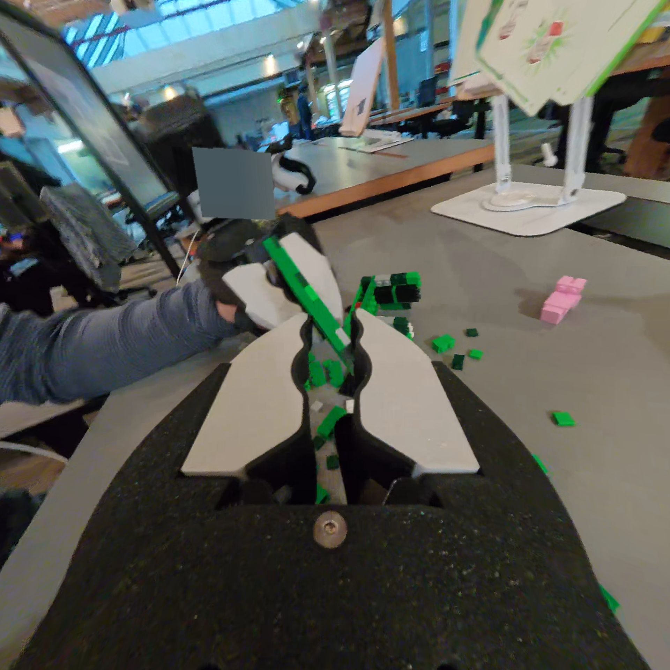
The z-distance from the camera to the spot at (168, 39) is 476.8 centimeters.
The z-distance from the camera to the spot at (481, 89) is 39.9 centimeters.
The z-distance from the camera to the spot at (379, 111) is 468.7 centimeters.
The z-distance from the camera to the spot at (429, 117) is 381.8 centimeters.
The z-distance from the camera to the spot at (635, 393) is 17.6 centimeters.
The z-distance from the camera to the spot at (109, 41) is 449.6 centimeters.
